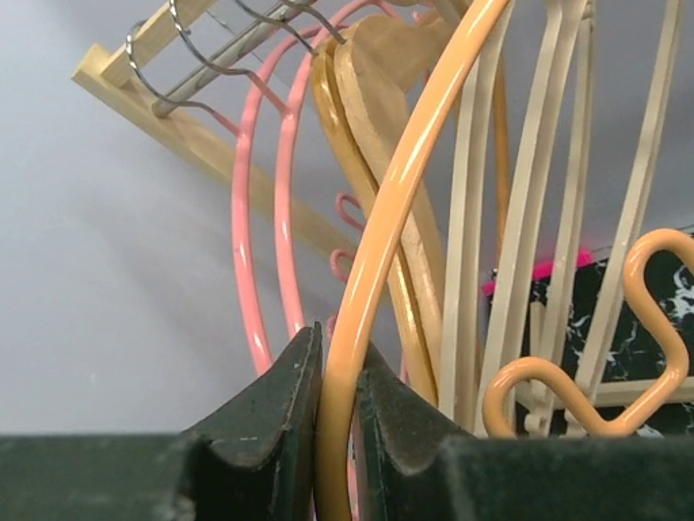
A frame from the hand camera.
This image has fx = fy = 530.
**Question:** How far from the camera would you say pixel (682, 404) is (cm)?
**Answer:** I'd say 55.2 centimetres.

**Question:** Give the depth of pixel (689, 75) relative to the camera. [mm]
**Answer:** Maybe 507 millimetres.

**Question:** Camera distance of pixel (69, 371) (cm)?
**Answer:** Roughly 33.0 centimetres.

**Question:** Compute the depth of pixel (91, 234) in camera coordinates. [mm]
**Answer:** It's about 360 millimetres away.

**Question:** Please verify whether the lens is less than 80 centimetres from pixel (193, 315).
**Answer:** Yep

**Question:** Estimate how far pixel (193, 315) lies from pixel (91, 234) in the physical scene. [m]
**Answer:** Straight line: 0.093 metres.

